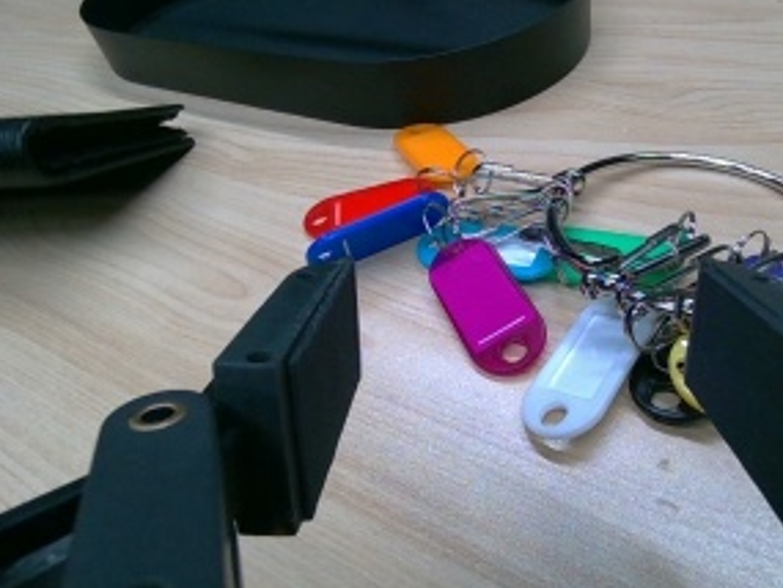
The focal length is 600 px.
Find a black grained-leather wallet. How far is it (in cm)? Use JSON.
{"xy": [31, 149], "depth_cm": 19.0}
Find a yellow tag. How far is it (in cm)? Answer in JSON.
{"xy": [438, 155], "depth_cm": 21.9}
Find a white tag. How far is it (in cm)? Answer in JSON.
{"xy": [578, 383], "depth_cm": 14.3}
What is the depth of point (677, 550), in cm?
12.0
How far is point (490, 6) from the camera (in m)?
0.315
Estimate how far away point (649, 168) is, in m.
0.207
